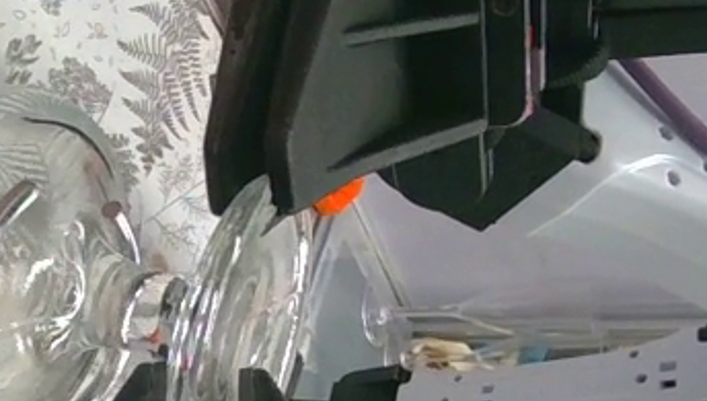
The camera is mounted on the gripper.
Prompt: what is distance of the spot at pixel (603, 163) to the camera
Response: 0.337 m.

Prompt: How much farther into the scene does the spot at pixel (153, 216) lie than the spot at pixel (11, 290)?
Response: 0.457 m.

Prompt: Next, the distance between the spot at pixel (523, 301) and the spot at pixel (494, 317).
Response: 0.036 m.

